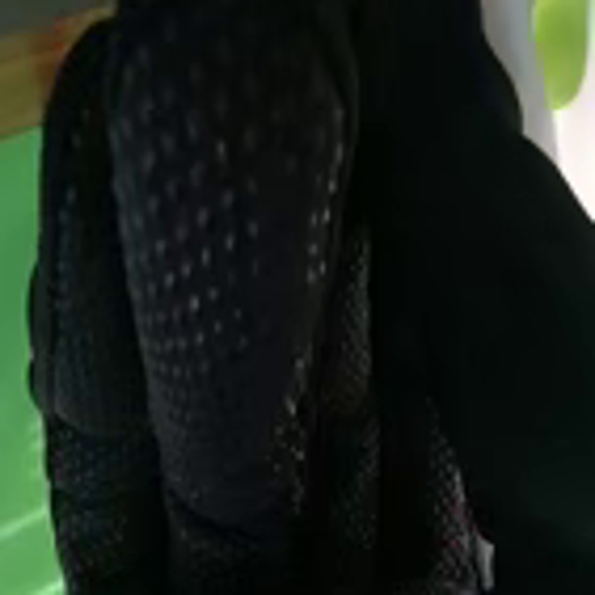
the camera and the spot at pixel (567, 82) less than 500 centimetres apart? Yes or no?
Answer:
Yes
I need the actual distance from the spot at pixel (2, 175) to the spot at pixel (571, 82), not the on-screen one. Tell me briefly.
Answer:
Around 270.6 centimetres.
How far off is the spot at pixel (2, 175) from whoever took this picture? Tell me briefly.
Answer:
That's 104.3 centimetres.
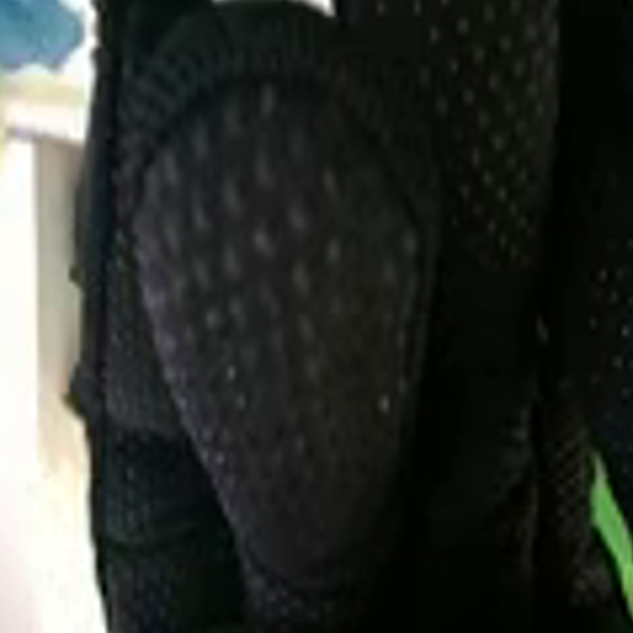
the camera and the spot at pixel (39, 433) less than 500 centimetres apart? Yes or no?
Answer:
Yes
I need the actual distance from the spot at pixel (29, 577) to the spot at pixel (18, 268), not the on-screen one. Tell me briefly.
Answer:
Around 81.4 centimetres.
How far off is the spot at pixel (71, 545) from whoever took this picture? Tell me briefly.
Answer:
That's 306.2 centimetres.
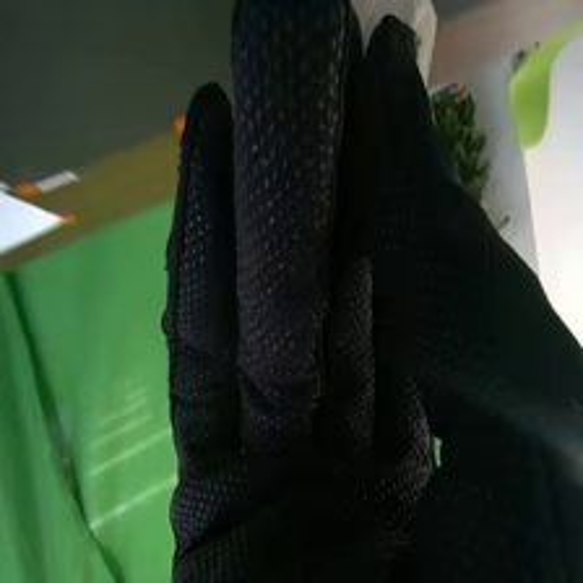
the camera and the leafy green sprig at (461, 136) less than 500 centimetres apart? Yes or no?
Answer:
Yes
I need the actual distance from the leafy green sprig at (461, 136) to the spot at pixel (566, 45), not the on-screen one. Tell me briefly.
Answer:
Around 72.0 centimetres.
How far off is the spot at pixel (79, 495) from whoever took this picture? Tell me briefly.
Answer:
That's 109.0 centimetres.
